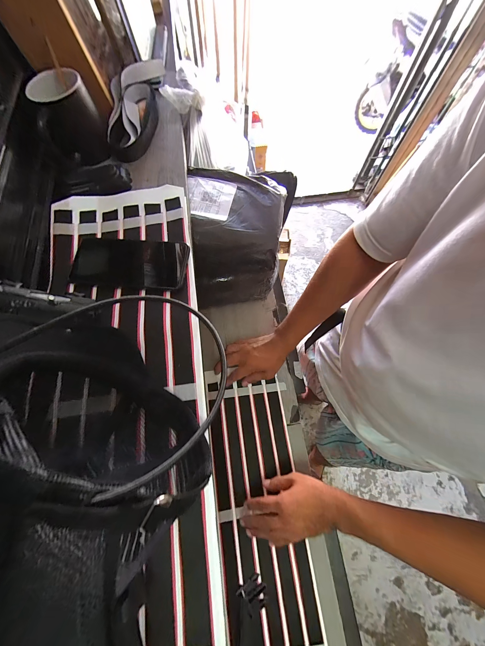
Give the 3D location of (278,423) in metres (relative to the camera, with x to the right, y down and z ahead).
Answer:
(0.085, 0.236, 0.544)

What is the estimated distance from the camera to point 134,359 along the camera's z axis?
0.287 meters

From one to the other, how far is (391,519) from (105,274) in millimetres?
553

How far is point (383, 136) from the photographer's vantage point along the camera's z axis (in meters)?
1.392

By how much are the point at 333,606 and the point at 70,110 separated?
39.15 inches

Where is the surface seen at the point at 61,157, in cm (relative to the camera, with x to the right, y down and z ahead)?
(-29.3, -26.8, 37.6)

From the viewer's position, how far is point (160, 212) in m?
0.371

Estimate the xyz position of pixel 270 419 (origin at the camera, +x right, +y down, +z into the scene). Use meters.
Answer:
(0.065, 0.227, 0.547)

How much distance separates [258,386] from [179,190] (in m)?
0.439

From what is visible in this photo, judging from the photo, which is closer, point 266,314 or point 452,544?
point 452,544

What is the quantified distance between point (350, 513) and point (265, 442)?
0.200m

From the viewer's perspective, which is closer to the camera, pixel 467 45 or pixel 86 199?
pixel 86 199

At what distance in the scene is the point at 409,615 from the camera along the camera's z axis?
1023 millimetres

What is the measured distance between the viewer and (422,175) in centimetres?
24.0

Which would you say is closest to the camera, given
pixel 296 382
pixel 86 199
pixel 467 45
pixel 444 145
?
pixel 444 145

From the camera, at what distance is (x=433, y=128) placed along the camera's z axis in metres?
1.337

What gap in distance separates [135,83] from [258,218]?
39.9 cm

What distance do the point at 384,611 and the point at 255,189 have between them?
1.745 m

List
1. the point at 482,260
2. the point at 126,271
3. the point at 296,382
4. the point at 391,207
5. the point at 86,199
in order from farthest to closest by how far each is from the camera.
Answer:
1. the point at 296,382
2. the point at 86,199
3. the point at 126,271
4. the point at 391,207
5. the point at 482,260

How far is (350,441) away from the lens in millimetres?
531

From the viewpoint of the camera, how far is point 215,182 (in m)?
0.454

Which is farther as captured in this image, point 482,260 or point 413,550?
point 413,550

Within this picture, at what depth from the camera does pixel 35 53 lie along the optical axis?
358 mm
